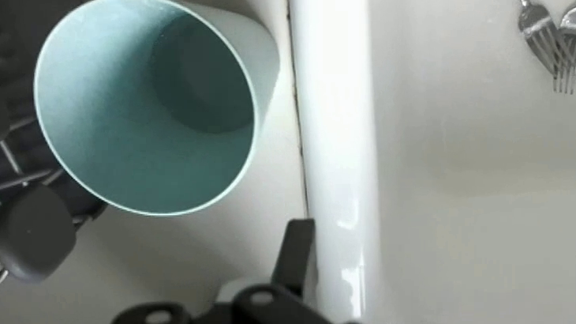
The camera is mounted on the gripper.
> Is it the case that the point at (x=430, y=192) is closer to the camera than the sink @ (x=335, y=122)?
No.
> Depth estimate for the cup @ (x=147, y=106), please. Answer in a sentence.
Seen from the camera, the cup @ (x=147, y=106) lies at a depth of 32.2 cm.
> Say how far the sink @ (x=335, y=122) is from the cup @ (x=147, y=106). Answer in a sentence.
The segment joining the sink @ (x=335, y=122) and the cup @ (x=147, y=106) has a length of 10.5 cm.
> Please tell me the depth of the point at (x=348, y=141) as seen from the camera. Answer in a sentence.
Looking through the camera, the point at (x=348, y=141) is about 34.8 cm away.
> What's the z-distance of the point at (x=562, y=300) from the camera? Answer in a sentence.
Looking through the camera, the point at (x=562, y=300) is about 40.1 cm away.
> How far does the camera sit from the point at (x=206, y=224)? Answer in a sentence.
Looking through the camera, the point at (x=206, y=224) is about 39.5 cm away.
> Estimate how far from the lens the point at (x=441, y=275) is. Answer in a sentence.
The point at (x=441, y=275) sits 45.4 cm from the camera.
